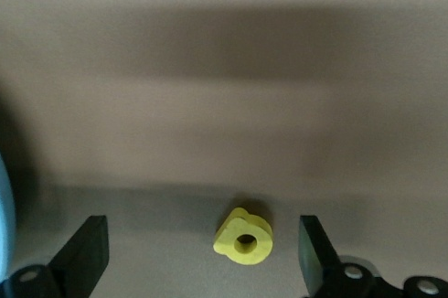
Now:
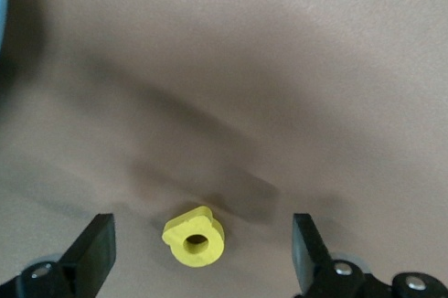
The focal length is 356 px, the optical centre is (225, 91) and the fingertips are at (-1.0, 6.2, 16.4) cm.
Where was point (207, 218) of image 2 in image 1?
[241, 219]
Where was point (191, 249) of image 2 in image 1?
[245, 249]
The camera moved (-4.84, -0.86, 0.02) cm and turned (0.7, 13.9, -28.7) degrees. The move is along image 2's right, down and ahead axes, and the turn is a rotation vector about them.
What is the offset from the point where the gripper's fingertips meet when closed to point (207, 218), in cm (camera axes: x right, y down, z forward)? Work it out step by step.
In image 1: (241, 219)
Lens distortion: small
Without the rotation = (241, 219) rotated by (-0.7, -13.9, 28.7) degrees = (89, 199)
Parallax in x = 89 - 207 = -118 px
Pixels from centre = 89 - 225 = -136 px
Depth = (focal length * move right - pixels from centre * move ahead) / parallax = (356 * (-4.84) - (-136) * 0.02) / (-118) = (-1723.04 - (-2.72)) / (-118) = -1720.32 / (-118) = 14.6 cm
Right of the camera = (x - centre x) * depth / focal length = (207 - 225) * 14.6 / 356 = -0.7 cm
Down from the camera = (y - centre y) * depth / focal length = (218 - 91) * 14.6 / 356 = 5.2 cm
Offset = (right, down, depth) - fingertips = (-0.7, 5.2, 14.6) - (-1.0, 6.2, 16.4) = (0.3, -1.0, -1.8) cm
Would the fingertips close on that exact spot? maybe
